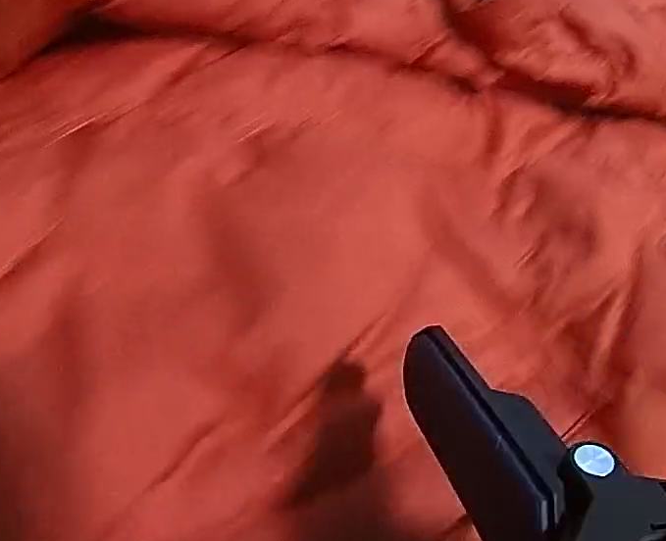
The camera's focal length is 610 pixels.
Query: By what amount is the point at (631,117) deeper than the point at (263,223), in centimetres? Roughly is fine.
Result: 13 cm.
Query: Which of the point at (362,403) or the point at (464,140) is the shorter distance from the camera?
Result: The point at (362,403).
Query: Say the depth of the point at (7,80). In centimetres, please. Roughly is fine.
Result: 15 cm.
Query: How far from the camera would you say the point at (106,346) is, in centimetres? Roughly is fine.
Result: 11 cm.
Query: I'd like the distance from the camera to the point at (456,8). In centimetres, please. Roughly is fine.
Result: 21 cm.
